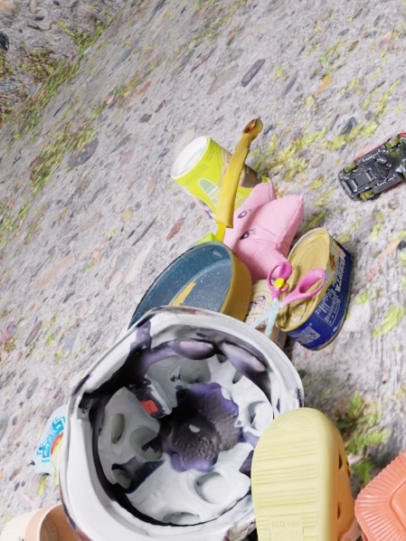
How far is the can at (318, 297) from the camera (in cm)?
95.6
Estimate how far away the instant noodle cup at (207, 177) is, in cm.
123.1
